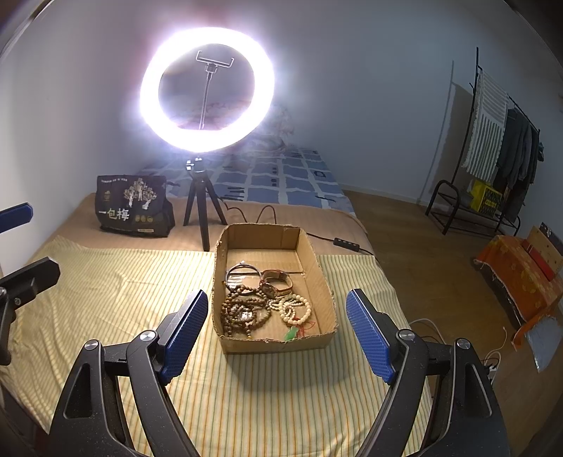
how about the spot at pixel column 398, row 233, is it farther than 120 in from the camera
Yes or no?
No.
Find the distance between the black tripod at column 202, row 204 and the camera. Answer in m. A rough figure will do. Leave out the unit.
0.45
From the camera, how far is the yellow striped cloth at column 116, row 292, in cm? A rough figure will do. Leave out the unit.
33
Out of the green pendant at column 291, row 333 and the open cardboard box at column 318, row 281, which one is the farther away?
open cardboard box
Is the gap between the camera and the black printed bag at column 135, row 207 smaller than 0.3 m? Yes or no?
No.
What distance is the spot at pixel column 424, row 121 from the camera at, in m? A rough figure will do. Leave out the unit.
1.38
